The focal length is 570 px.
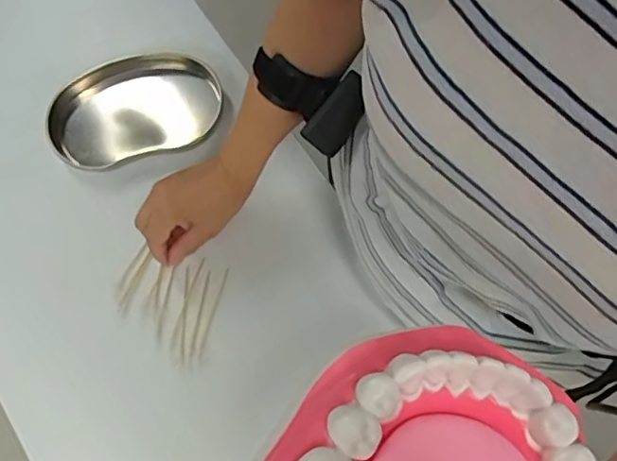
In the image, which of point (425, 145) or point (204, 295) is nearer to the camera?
point (425, 145)

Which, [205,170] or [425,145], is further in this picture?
[205,170]

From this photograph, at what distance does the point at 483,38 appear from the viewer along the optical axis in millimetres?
239

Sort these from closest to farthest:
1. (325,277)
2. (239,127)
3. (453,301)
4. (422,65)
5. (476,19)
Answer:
(476,19) → (422,65) → (453,301) → (239,127) → (325,277)

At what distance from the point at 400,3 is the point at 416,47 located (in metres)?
0.022

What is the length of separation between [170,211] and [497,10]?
0.366 meters

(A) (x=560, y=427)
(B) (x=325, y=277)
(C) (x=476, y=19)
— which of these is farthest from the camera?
(B) (x=325, y=277)

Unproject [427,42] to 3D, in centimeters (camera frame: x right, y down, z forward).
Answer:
(5.4, -8.6, 25.9)

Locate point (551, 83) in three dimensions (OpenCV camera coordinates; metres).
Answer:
(0.097, -0.059, 0.228)

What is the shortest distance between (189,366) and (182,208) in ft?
0.522

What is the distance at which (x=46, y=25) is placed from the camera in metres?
0.706

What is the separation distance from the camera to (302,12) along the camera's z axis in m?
0.434

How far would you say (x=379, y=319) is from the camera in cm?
55.1

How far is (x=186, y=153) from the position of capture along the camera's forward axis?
24.59 inches

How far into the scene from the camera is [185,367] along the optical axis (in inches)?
22.17

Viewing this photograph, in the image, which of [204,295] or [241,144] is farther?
[204,295]

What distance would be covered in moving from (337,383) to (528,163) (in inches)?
4.98

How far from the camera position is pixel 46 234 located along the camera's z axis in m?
0.607

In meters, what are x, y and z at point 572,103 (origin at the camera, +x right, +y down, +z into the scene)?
(0.105, -0.051, 0.226)

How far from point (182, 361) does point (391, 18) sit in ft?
1.345

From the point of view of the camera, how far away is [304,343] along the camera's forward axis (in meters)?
0.558

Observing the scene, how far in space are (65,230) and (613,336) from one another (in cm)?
53.3

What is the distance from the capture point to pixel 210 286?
585 millimetres
